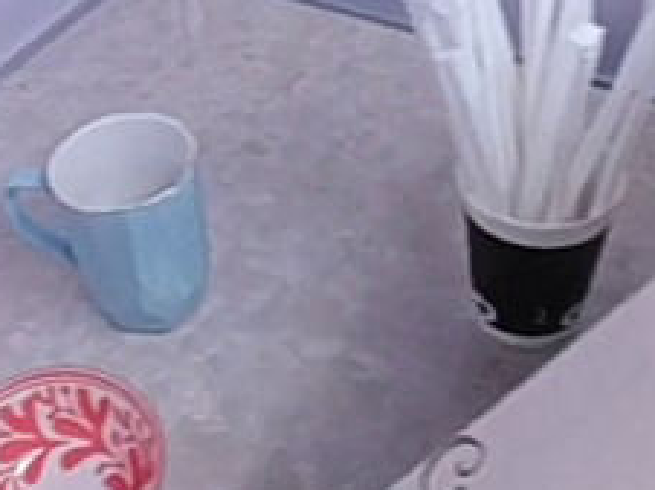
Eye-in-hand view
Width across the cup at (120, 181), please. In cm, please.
approx. 11.6cm
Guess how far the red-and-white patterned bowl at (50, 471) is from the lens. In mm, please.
approx. 485mm
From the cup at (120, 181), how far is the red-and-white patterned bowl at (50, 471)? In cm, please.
approx. 16.7cm
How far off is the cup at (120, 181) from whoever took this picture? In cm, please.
approx. 55.6cm
